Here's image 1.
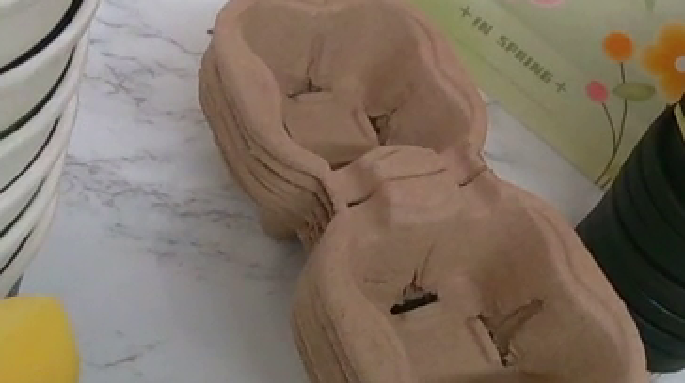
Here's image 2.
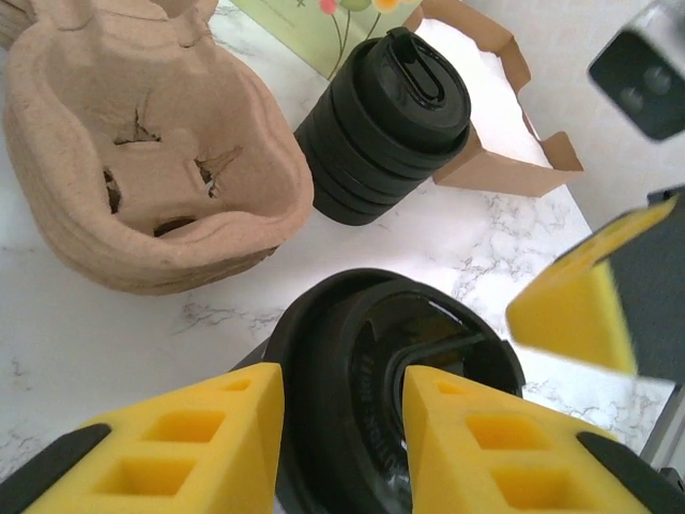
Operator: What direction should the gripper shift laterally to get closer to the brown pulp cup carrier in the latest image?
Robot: Left
